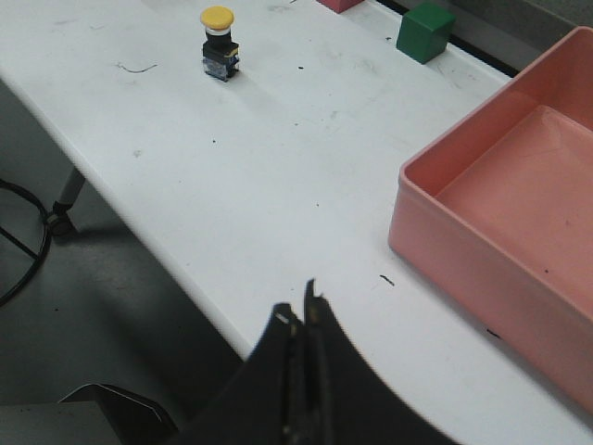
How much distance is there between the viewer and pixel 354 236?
0.44 metres

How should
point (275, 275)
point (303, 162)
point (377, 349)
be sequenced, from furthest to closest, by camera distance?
point (303, 162), point (275, 275), point (377, 349)

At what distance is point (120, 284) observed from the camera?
3.852 feet

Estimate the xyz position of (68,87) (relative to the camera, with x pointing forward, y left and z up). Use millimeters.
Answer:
(536, 263, 144)

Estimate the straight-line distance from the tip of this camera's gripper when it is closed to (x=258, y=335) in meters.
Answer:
0.27

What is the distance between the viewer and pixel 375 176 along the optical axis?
0.48m

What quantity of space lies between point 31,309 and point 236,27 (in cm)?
89.7

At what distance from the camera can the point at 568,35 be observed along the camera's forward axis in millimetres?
468

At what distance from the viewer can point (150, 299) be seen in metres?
1.15

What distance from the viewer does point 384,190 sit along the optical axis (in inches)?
18.62

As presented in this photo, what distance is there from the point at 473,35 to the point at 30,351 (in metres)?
1.11

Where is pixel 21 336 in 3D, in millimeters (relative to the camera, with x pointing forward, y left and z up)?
(1084, 640, -293)

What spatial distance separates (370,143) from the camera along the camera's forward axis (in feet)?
1.68

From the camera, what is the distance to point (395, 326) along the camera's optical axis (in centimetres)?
38.7

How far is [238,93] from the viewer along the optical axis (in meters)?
0.55

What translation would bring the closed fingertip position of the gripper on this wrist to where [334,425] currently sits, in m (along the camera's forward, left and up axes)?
(-0.052, -0.003, 0.002)

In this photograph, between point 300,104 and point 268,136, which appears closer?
point 268,136

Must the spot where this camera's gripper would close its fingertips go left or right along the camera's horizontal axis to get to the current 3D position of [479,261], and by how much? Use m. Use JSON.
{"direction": "right", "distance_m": 0.134}

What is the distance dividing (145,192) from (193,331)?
731mm

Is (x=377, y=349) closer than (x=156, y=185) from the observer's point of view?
Yes

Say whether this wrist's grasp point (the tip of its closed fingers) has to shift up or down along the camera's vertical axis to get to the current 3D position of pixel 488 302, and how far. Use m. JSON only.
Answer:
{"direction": "down", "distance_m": 0.040}

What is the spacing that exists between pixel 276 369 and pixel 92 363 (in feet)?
3.68

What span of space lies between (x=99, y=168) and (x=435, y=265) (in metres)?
0.34

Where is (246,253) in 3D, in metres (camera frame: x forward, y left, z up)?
(0.422, 0.043, -0.039)

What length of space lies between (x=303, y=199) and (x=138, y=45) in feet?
1.04

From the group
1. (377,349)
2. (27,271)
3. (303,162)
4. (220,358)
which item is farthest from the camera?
(27,271)

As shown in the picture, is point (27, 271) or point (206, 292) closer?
point (206, 292)
